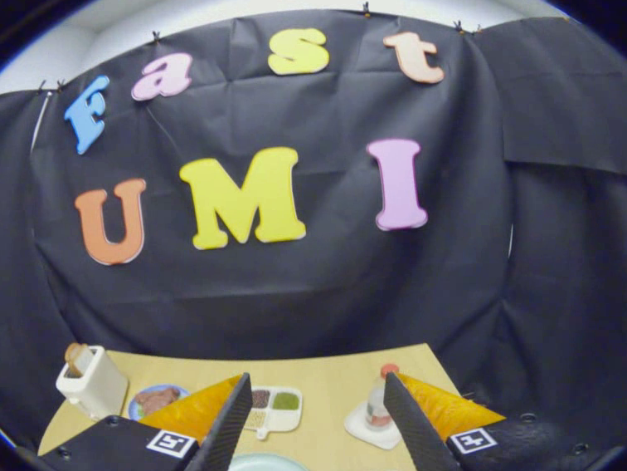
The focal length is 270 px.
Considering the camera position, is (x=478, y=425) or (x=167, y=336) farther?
(x=167, y=336)

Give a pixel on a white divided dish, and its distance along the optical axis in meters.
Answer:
(274,409), 0.478 meters

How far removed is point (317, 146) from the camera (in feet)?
2.484

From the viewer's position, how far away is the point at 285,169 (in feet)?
2.483

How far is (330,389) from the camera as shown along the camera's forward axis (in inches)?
21.76

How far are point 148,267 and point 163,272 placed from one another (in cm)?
5.9

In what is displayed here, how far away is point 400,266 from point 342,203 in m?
0.291

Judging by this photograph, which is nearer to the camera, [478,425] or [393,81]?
[478,425]

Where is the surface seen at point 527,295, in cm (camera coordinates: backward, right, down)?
(-66.0, 71.7, 20.7)

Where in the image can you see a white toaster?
(91, 383)

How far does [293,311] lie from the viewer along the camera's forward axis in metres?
0.791

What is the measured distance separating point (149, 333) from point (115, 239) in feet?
1.280

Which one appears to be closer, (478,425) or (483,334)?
(478,425)

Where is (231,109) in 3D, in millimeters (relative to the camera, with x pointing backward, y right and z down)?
(-715, -254, -455)

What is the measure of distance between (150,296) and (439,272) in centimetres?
96.9

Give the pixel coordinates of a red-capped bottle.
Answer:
(377, 402)

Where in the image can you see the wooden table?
(325,381)

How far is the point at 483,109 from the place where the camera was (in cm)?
70.7

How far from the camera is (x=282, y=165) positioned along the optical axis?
755mm

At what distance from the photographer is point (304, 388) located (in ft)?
1.844

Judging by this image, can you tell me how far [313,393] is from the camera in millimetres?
541
